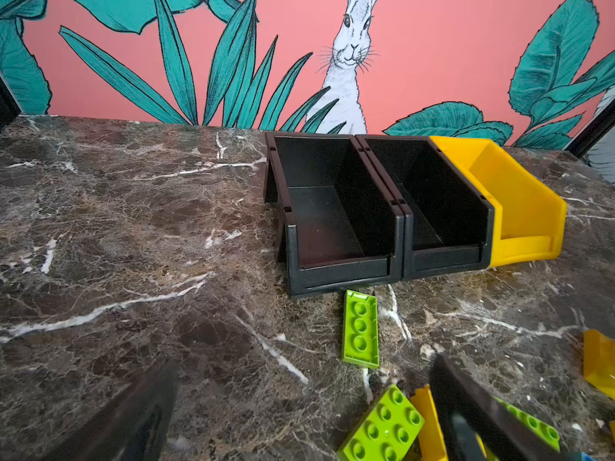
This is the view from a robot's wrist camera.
**Question:** Scanning the image from left to right, would you reach the green lego @ (360, 351) before or after the gripper?
**Answer:** After

**Question:** After a vertical cut through the gripper's center, which piece, right or left, should I keep to hold on to the green lego @ (360, 351)?
**Answer:** Right

